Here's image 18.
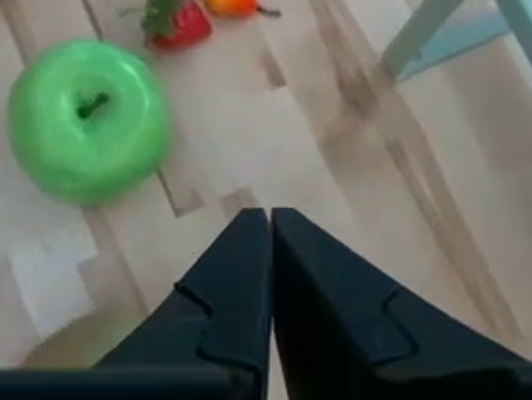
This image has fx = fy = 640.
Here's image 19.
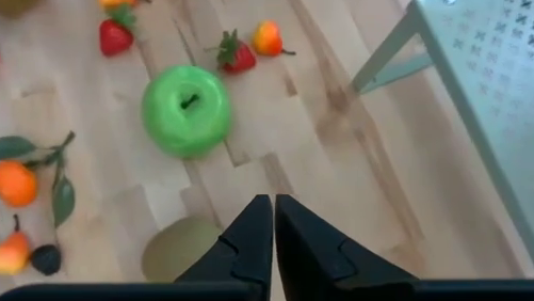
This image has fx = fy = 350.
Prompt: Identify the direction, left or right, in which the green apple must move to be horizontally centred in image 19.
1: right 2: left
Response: 1

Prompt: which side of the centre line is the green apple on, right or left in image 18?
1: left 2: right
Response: 1

